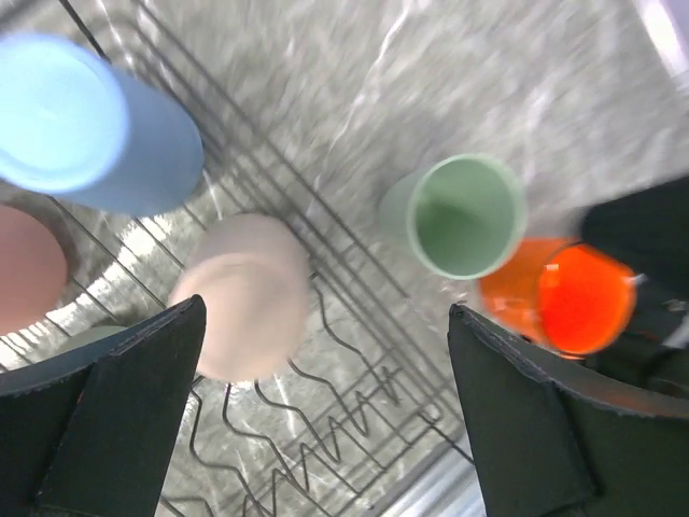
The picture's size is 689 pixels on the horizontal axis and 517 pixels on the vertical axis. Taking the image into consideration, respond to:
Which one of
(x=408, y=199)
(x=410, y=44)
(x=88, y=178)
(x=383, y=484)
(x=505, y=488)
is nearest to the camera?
(x=505, y=488)

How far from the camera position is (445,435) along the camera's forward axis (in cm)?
39.9

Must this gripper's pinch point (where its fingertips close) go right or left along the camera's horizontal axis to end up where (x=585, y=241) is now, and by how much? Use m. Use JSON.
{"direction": "right", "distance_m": 0.094}

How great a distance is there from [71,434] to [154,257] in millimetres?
265

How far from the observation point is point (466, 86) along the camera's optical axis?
365 mm

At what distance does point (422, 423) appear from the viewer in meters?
0.392

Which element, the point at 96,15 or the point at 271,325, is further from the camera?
the point at 96,15

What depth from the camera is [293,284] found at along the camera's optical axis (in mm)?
192

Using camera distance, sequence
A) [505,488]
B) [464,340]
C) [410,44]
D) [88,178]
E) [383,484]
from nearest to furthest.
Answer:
[505,488] → [464,340] → [88,178] → [410,44] → [383,484]

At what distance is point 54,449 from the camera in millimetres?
74

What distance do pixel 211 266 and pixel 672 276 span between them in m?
0.169

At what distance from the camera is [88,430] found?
0.083 meters

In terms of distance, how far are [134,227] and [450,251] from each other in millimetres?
238

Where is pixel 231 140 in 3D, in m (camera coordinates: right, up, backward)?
(-0.086, 0.093, -0.325)

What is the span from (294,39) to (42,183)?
9.09 inches

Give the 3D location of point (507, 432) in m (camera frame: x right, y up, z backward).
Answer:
(0.037, -0.039, -0.095)

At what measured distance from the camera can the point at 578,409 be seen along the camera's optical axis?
0.218 ft

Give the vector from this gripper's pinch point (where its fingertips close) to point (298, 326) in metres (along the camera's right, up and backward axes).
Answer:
(-0.015, -0.013, -0.046)

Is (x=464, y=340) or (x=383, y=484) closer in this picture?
(x=464, y=340)

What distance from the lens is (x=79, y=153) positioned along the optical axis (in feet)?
0.545

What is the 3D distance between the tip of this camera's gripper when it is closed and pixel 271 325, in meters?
0.049

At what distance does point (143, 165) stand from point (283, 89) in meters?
0.168

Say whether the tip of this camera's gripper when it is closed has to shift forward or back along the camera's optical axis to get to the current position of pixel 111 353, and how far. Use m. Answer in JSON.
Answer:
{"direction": "back", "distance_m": 0.055}

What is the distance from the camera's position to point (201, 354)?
0.184m

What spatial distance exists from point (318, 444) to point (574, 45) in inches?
16.96

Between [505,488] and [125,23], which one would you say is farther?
[125,23]

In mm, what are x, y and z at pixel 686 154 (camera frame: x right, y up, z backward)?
(353, 110, -428)
